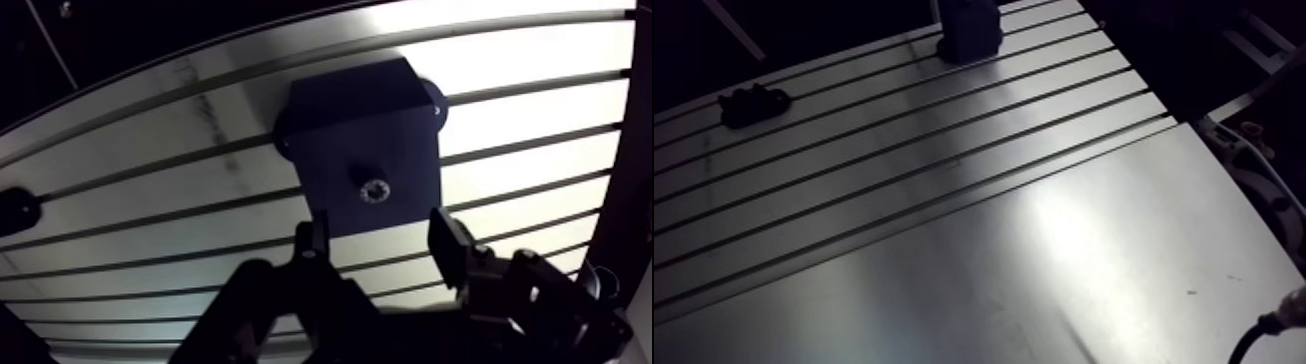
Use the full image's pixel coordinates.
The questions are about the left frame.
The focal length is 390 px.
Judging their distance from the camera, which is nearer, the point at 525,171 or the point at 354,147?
the point at 354,147

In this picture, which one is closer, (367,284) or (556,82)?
(556,82)

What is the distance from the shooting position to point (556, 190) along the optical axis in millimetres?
302

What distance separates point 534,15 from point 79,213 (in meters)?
0.407

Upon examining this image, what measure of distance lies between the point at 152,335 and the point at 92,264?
0.466 ft

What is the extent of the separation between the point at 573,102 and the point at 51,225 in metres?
0.484

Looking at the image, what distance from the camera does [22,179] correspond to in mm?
276

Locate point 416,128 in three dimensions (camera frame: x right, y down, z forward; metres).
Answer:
(0.044, -0.026, 0.183)

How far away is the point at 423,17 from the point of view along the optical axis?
0.215 m

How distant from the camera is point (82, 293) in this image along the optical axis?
1.241 feet

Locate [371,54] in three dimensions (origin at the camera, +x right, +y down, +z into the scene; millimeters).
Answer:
(28, -79, 230)

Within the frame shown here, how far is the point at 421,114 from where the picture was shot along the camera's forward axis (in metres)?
0.178

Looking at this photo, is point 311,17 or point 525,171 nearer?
point 311,17

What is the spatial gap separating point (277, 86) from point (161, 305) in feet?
0.957

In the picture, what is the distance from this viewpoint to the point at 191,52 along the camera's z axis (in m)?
0.224

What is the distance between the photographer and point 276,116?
0.254 metres

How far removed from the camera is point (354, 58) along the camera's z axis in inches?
9.10

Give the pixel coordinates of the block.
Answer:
(361, 141)
